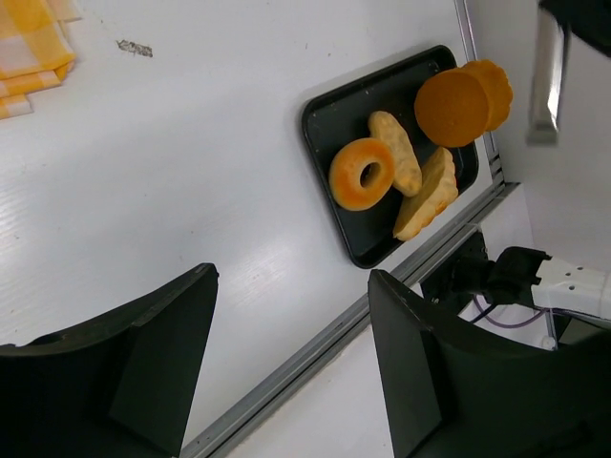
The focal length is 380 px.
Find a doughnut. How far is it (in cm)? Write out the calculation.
Position in the image: (361, 174)
Endpoints: (361, 139), (361, 210)
Span in pixels = 210 - 139 = 71 px
Real span: about 8.9 cm
Depth = focal length * real span / span in pixels = 380 * 8.9 / 71 = 47.6 cm
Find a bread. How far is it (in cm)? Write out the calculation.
Position in the image: (418, 210)
Endpoints: (405, 240), (453, 160)
Span in pixels = sqrt((453 - 405)^2 + (240 - 160)^2) = 93 px
Real span: about 13.9 cm
Depth = focal length * real span / span in pixels = 380 * 13.9 / 93 = 56.8 cm
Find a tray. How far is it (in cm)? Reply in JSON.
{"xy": [334, 119], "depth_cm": 49.7}
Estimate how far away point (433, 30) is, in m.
0.611
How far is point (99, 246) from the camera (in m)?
0.344
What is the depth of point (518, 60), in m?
0.699
